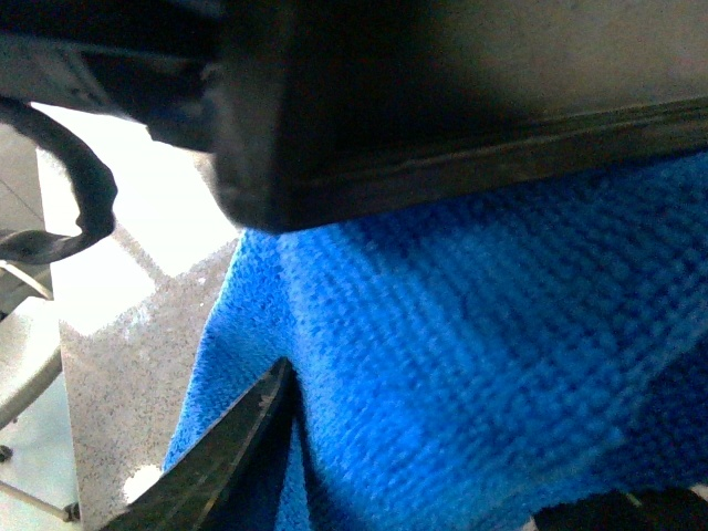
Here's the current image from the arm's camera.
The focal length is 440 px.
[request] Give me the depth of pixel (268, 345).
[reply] 107 millimetres.
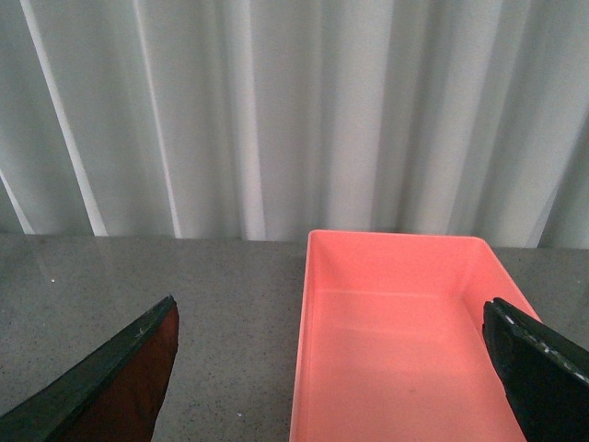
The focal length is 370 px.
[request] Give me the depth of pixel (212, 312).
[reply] 524 millimetres.
